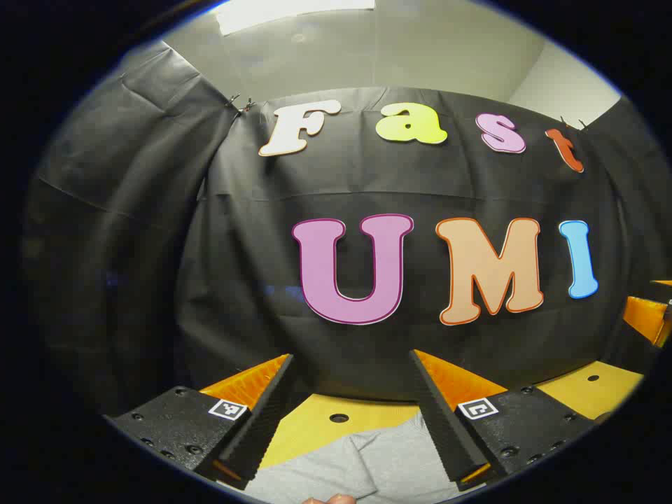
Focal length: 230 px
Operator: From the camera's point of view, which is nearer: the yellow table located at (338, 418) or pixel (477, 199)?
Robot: yellow table located at (338, 418)
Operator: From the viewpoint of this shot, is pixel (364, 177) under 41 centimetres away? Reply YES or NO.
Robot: NO
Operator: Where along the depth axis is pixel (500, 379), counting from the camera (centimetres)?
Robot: 42.3
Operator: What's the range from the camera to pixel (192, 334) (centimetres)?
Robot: 57.4
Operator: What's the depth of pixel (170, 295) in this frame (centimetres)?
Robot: 56.5
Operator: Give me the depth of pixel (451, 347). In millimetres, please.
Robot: 498
